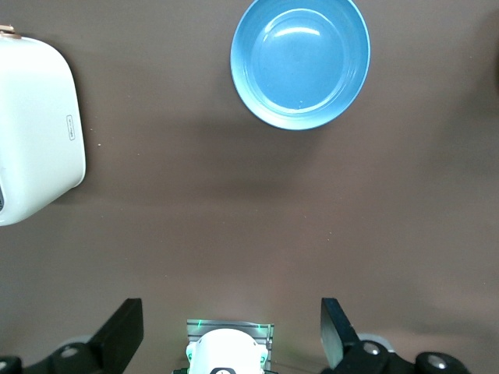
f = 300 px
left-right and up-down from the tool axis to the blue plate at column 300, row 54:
8 centimeters to the right / 24 centimeters up
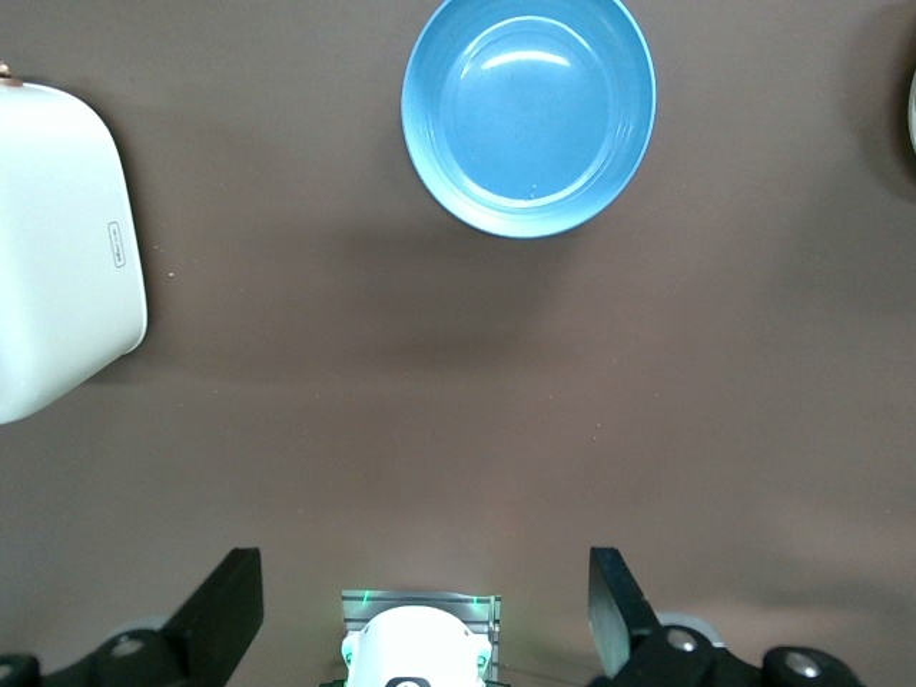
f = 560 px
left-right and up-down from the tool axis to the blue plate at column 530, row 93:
6 centimeters to the right / 24 centimeters up
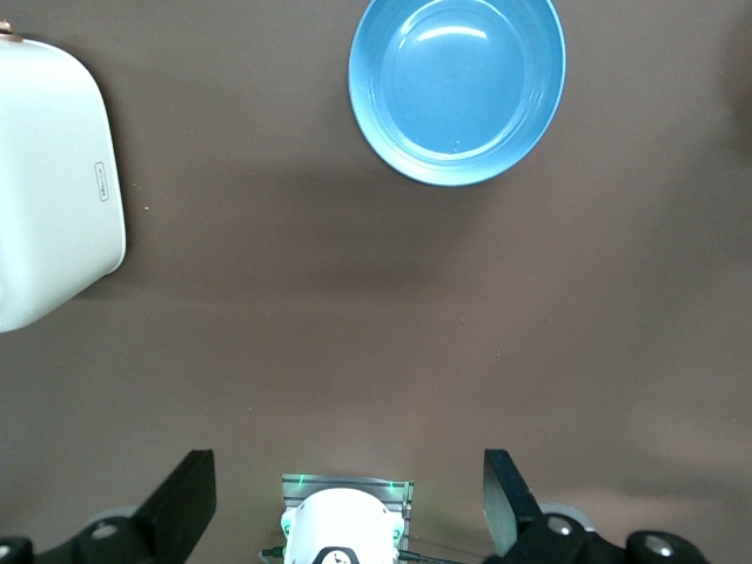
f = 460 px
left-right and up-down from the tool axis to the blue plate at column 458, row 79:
8 centimeters to the right / 24 centimeters up
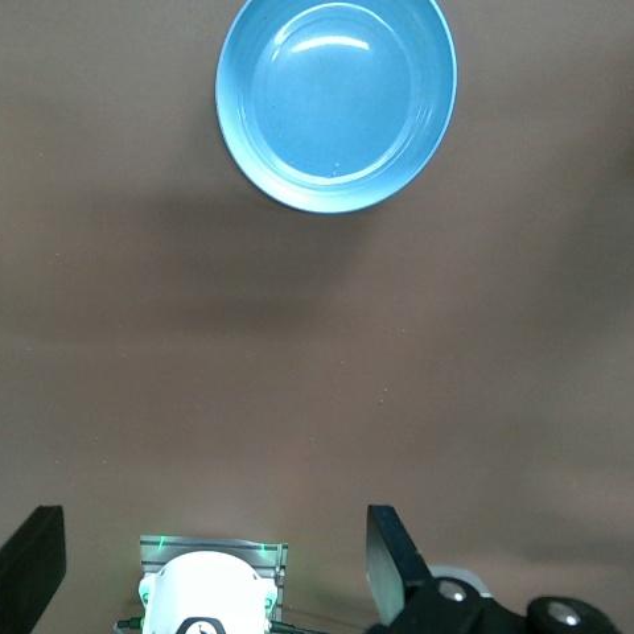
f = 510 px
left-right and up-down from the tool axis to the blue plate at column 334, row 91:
8 centimeters to the right / 24 centimeters up
